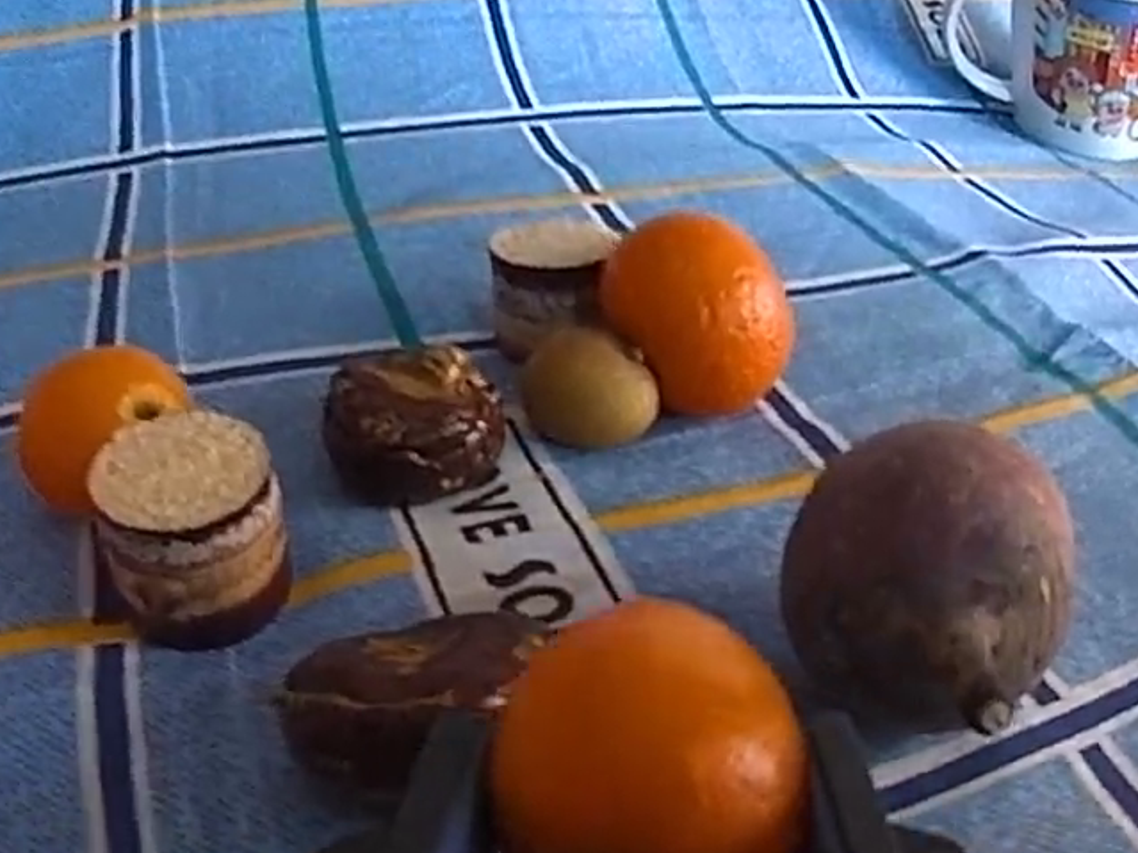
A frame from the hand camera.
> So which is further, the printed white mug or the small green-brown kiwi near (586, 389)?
The printed white mug
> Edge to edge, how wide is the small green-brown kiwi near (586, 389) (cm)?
Approx. 2.8 cm
